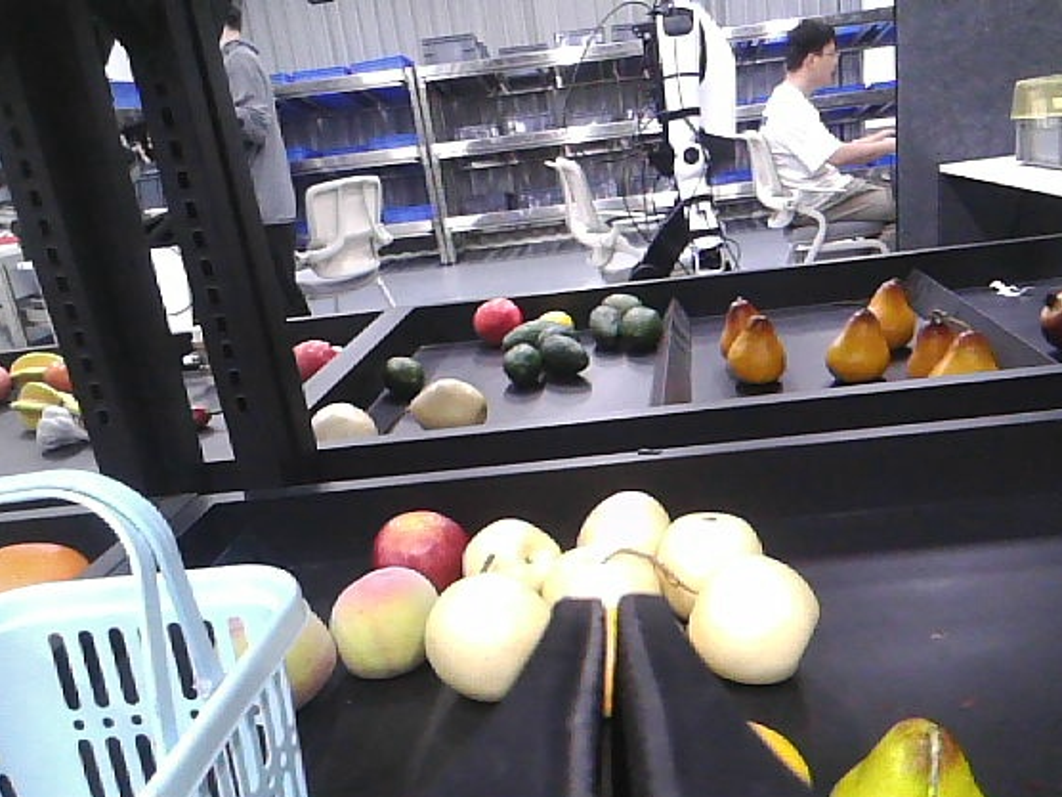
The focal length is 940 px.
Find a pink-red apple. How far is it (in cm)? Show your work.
Pixel: (381, 612)
Edge pixels: (383, 568), (383, 677)
Span in pixels = 677 - 568 = 109 px
Physical span: about 7.7 cm
Distance = focal length * physical span / span in pixels = 940 * 7.7 / 109 = 66.4 cm
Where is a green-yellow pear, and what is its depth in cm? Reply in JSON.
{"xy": [910, 792], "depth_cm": 40.8}
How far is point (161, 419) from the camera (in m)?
0.907
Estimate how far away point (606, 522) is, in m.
0.719
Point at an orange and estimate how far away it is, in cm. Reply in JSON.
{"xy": [27, 562], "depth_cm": 74.2}
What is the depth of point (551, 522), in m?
0.850
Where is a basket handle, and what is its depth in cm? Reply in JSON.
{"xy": [151, 545], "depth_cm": 37.4}
